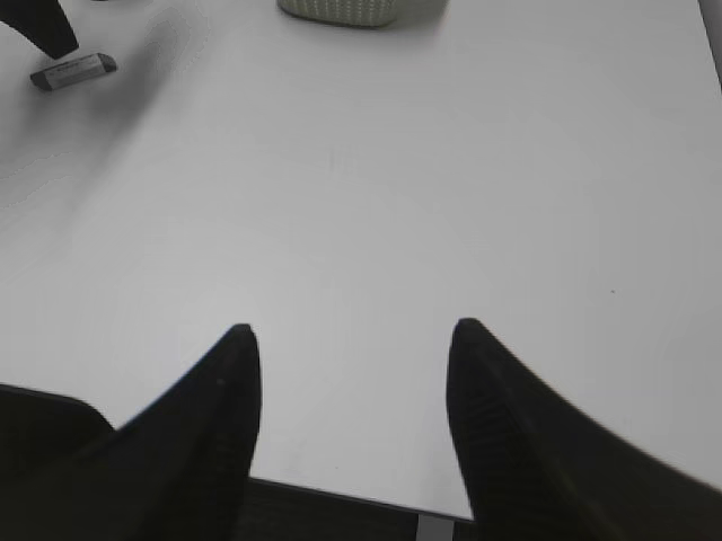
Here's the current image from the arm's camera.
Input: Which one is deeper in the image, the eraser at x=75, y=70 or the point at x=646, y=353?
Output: eraser at x=75, y=70
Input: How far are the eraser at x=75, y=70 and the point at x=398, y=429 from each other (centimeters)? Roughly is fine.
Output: 37
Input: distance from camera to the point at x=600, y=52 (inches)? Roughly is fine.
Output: 20
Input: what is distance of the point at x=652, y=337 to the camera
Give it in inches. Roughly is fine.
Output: 14
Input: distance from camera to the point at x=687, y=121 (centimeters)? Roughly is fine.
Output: 46
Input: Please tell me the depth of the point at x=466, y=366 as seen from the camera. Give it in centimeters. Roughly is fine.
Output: 11
